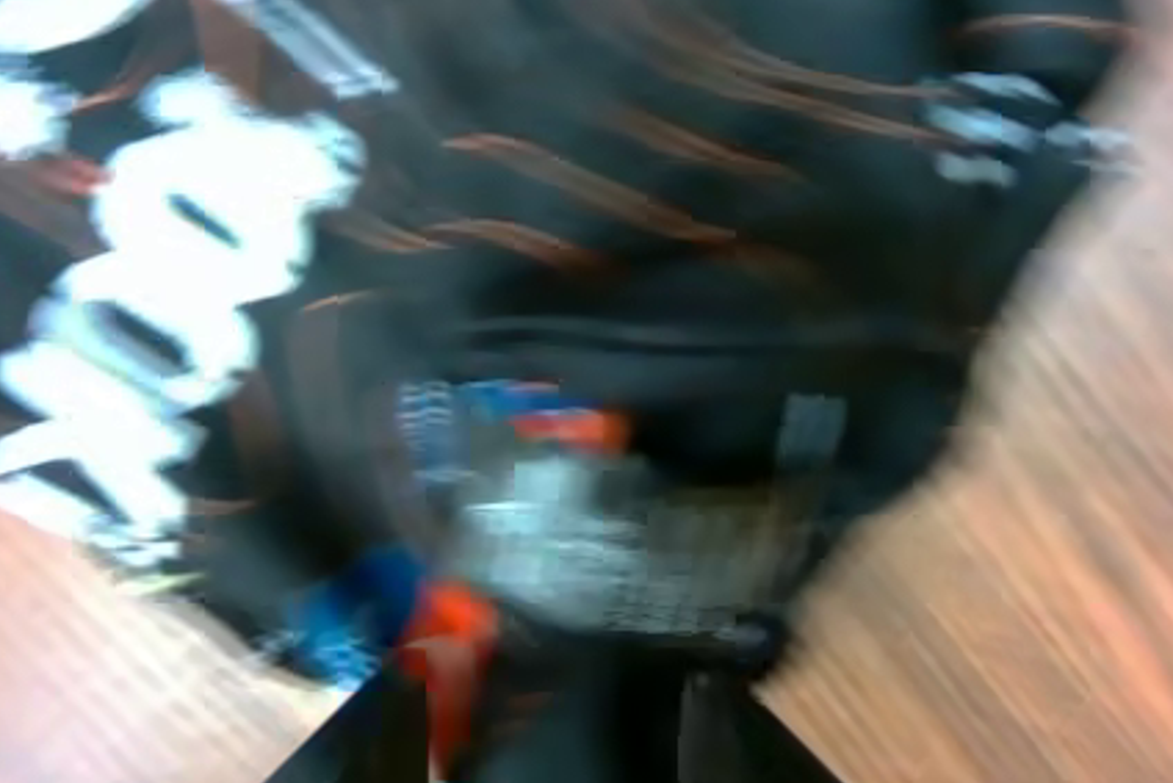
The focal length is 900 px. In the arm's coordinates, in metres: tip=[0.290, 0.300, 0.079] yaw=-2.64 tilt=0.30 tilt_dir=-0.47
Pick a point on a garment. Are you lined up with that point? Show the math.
Garment: pixel (266, 167)
Spot straight below the gripper: (608, 545)
Error right in the picture ≈ -0.058 m
Error up in the picture ≈ 0.060 m
Picture right, in the arm's axes = (cos(yaw), sin(yaw)) = (cos(-2.64), sin(-2.64)) = (-0.877, -0.481)
Picture up, in the arm's axes = (-sin(yaw), cos(yaw)) = (0.481, -0.877)
Move = error right * picture right + error up * picture up = -0.058 * (-0.877, -0.481) + 0.060 * (0.481, -0.877) = (0.080, -0.025) m
New position = tip + move = (0.290, 0.300) + (0.080, -0.025) = (0.370, 0.275) m
Length of the move = sqrt(0.080^2 + (-0.025)^2) = 0.084 m
Lined up (within 0.02 m)? 0.084 >= 0.02, so no
